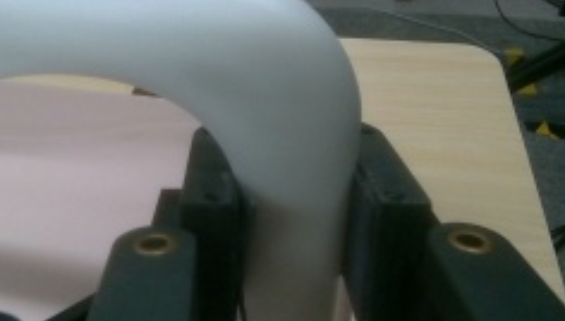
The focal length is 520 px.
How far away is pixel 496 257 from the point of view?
0.229 ft

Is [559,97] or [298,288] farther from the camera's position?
[559,97]

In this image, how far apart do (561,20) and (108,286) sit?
1.657m

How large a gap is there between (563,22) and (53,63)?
164.1 cm

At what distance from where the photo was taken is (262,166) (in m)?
0.081

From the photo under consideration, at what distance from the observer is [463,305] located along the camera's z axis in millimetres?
62

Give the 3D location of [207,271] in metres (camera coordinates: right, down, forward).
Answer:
(-0.011, 0.016, 0.077)

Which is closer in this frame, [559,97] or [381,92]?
[381,92]

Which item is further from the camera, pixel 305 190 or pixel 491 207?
pixel 491 207

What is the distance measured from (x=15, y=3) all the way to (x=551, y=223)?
3.698ft

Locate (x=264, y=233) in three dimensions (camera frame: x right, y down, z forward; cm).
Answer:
(-0.3, 1.2, 8.7)

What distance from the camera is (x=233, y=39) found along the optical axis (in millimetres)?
71

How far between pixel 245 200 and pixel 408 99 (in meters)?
0.314

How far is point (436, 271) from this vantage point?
0.070 metres

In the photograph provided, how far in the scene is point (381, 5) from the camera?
5.073ft

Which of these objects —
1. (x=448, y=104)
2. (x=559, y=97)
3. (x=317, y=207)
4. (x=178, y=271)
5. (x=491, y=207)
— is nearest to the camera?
(x=178, y=271)

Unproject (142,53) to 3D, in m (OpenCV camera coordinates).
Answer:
(-0.020, -0.015, 0.072)

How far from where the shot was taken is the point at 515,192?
0.324m

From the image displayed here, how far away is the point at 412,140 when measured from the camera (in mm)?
353

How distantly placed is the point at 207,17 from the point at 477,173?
29.4 cm

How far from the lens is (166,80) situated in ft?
0.244

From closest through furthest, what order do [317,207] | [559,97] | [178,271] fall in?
[178,271] → [317,207] → [559,97]
